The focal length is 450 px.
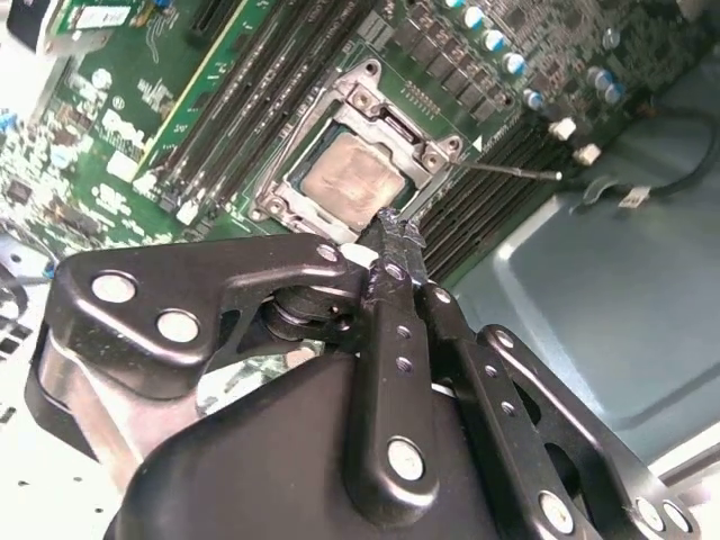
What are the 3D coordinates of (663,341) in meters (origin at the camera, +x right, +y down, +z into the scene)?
(0.109, 0.026, 0.157)

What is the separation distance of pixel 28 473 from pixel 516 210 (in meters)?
0.287

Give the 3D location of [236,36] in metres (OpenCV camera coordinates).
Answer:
(-0.049, -0.093, 0.178)

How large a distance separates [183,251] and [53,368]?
29 mm

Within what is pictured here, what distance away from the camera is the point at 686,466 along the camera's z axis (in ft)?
0.422

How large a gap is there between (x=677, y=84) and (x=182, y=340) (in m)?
0.253

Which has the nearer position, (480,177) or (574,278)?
(574,278)

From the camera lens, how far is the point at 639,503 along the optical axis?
8.0 centimetres

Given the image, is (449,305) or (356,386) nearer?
(356,386)

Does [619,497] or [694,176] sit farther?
[694,176]

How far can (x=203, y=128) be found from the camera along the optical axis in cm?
21.4

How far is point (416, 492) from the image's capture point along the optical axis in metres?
0.059

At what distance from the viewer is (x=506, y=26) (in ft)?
0.656

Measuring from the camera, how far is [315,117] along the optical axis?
21.6cm

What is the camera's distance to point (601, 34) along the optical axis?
0.204 metres

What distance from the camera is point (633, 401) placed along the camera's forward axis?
15.3 cm

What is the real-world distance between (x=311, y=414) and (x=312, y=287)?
0.041 m

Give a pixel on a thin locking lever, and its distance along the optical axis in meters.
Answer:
[512, 171], 0.231 meters
